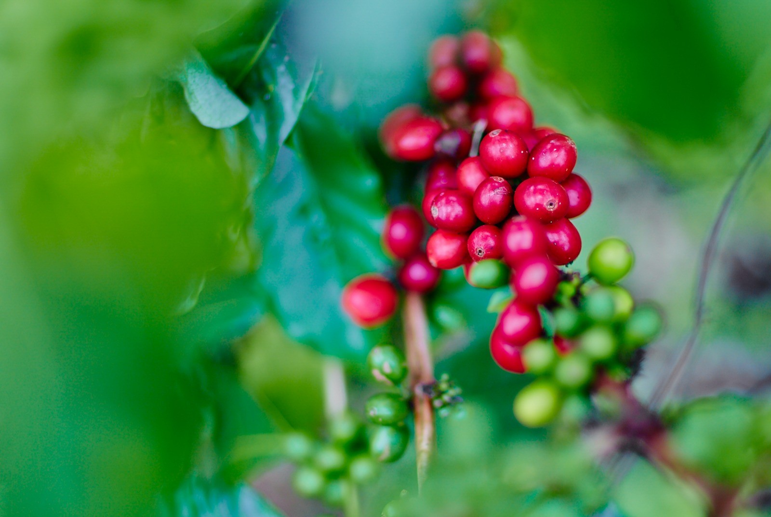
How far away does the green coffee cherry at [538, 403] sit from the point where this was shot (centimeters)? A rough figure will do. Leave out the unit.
15
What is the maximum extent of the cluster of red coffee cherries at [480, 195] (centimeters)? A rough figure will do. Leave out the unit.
9
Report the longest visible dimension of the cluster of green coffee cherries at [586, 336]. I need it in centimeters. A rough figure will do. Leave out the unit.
5
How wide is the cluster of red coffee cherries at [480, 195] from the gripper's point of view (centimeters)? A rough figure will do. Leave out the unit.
5
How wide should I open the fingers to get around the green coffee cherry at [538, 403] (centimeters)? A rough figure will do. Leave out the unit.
1
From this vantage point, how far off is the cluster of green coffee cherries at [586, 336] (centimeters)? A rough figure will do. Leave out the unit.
15
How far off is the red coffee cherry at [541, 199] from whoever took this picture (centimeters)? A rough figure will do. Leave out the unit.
16
